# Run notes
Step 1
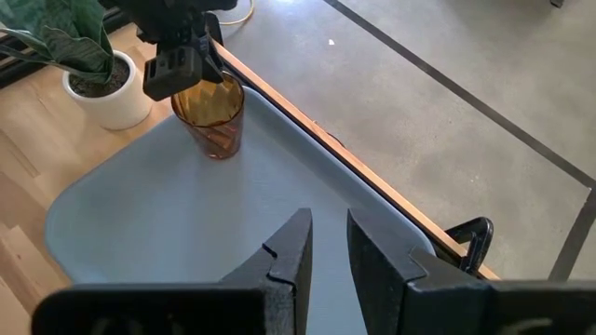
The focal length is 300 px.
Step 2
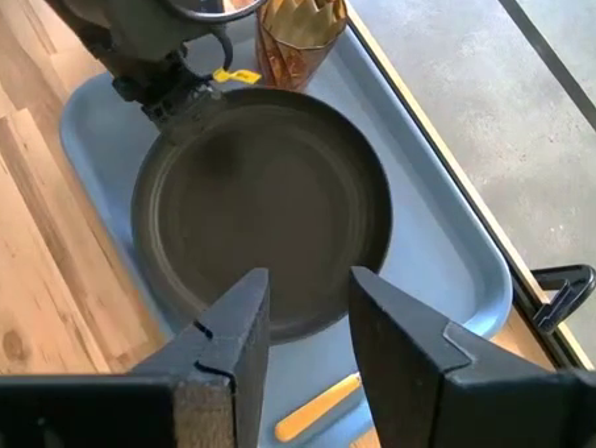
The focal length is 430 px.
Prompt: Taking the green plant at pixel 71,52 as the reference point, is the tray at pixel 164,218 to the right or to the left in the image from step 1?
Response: right

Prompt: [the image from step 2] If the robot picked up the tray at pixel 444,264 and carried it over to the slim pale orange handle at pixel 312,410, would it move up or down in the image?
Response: down

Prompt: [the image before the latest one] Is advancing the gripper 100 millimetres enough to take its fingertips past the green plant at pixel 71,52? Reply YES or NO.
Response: NO

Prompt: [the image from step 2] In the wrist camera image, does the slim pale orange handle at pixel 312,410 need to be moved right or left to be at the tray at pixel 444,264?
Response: right

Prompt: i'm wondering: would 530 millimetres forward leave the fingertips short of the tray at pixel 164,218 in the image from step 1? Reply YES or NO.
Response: NO

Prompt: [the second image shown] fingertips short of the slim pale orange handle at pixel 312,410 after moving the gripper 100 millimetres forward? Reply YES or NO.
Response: YES

